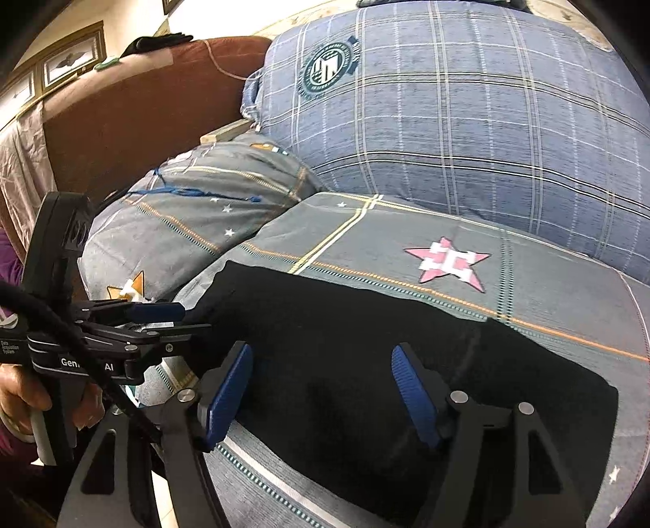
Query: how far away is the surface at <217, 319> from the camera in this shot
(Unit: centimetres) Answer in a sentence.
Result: The distance between the lens and the surface at <217, 319> is 22.5 centimeters.
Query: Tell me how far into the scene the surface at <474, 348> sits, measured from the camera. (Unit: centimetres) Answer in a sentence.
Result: The surface at <474, 348> sits 14.5 centimeters from the camera.
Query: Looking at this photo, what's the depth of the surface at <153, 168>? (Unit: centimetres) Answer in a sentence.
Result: The distance from the camera to the surface at <153, 168> is 47.9 centimeters.
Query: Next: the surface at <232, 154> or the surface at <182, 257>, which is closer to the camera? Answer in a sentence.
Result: When the surface at <232, 154> and the surface at <182, 257> are compared by distance to the camera, the closer is the surface at <182, 257>.
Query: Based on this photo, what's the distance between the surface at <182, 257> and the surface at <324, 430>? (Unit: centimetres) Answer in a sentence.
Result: The distance separating the surface at <182, 257> and the surface at <324, 430> is roughly 30.6 centimeters.
